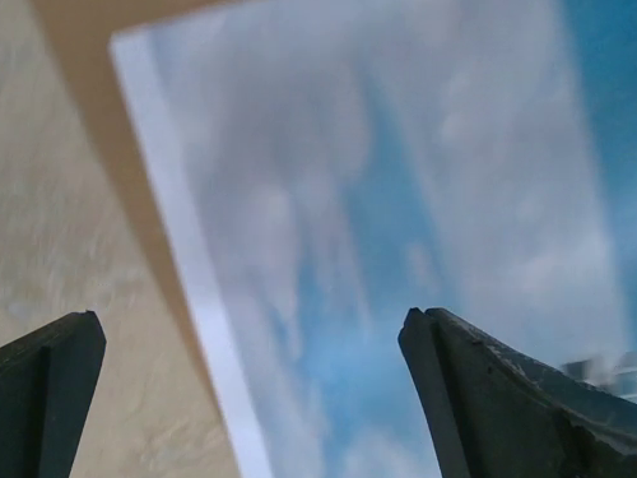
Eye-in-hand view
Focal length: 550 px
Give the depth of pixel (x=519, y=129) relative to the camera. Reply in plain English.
Its depth is about 8 inches.

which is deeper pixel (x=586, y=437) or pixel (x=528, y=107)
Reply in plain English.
I think pixel (x=528, y=107).

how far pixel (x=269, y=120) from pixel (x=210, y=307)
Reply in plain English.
It's about 3 inches.

